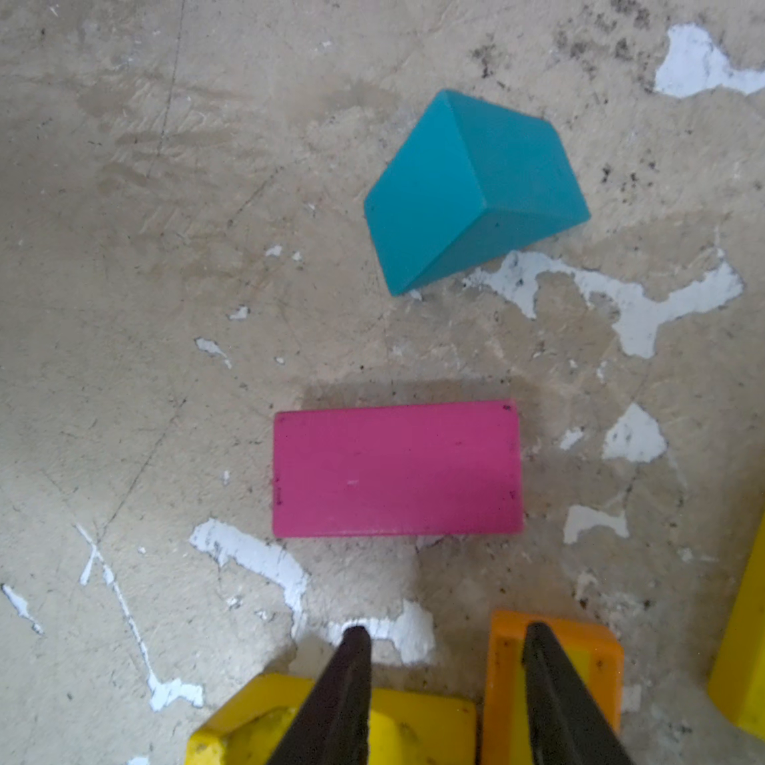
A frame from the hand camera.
Report the longest visible dimension of the magenta block near 396,468. [inches]
Answer:
2.3 in
What's the depth of the magenta block near 396,468 in this frame (inches)?
Answer:
4.2 in
the tabletop near 12,345 or the teal block near 473,186 nearer to camera
Answer:
the teal block
How much distance lies between the yellow block near 428,744 and the magenta block near 396,468, point to point (inches)?
Answer:
2.1 in
